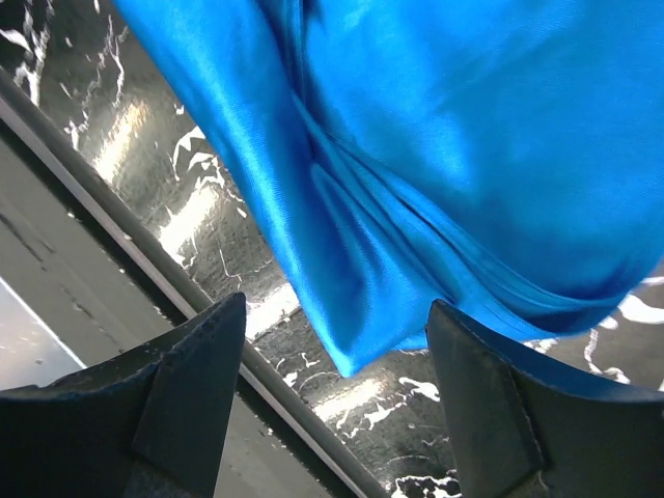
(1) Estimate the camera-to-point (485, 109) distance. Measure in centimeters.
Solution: 15
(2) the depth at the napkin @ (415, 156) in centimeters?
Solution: 16
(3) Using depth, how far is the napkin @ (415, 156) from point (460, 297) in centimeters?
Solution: 6
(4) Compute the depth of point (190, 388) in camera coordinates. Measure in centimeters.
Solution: 10
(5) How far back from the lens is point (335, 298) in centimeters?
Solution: 18
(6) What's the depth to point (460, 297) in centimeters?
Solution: 16
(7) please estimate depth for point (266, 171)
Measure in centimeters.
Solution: 16
